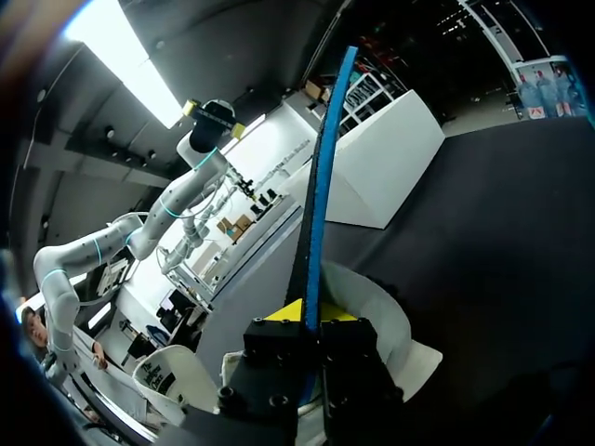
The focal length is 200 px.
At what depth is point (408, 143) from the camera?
307mm

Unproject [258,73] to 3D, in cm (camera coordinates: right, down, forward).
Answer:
(-124.9, -366.4, 342.2)

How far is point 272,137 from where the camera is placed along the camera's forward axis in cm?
436.1

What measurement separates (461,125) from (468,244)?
2.976 meters

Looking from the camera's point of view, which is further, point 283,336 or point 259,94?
point 259,94

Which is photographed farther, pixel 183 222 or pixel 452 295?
pixel 183 222

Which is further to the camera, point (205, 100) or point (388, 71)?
point (205, 100)

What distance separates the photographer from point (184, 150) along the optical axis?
1.418ft

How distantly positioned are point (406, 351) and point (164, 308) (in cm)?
512.5

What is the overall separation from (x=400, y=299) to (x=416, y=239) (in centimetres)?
8.9

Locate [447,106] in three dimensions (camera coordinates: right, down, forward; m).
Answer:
(2.710, -2.440, 2.606)

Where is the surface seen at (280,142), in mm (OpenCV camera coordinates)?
(-767, -2102, 4406)

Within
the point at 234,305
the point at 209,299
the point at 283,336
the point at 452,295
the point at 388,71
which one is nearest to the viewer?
the point at 283,336

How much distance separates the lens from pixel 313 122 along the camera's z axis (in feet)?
14.667

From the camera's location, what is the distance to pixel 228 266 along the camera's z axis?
62.24 inches

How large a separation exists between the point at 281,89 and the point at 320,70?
1181 millimetres

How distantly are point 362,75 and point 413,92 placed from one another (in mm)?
3051

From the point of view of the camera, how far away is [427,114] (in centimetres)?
32.6

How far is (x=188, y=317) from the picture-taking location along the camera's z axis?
1603mm

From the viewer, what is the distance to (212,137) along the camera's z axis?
0.345 m

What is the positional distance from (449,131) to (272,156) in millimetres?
3760

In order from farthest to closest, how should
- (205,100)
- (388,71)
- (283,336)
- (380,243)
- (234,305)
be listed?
1. (205,100)
2. (388,71)
3. (234,305)
4. (380,243)
5. (283,336)

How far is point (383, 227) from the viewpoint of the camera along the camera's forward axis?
1.006 ft
